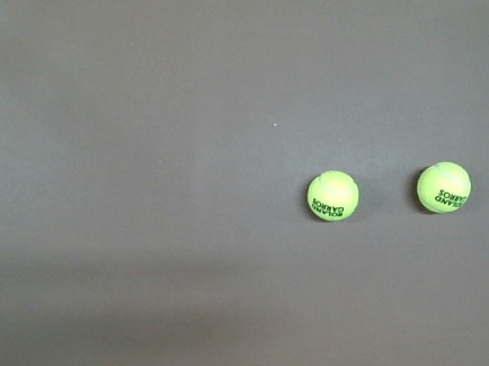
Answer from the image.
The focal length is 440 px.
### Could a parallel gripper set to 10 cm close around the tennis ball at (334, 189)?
yes

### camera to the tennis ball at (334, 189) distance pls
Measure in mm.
567 mm

